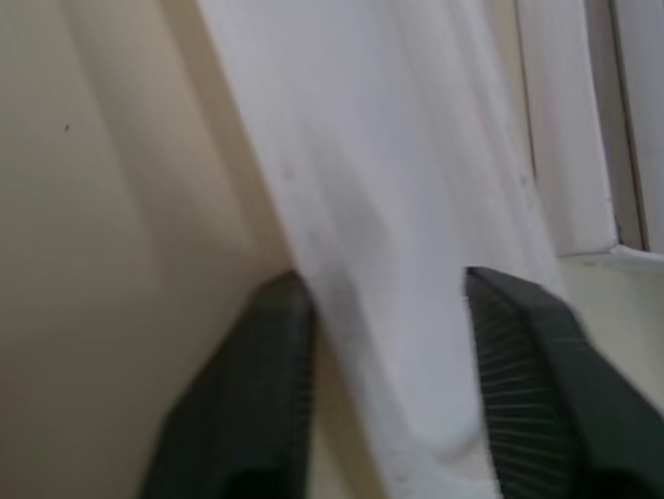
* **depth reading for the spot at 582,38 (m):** 0.18
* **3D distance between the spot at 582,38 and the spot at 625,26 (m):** 0.11
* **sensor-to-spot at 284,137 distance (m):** 0.10
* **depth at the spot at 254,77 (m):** 0.10
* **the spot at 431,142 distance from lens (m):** 0.15
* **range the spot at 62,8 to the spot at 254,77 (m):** 0.03
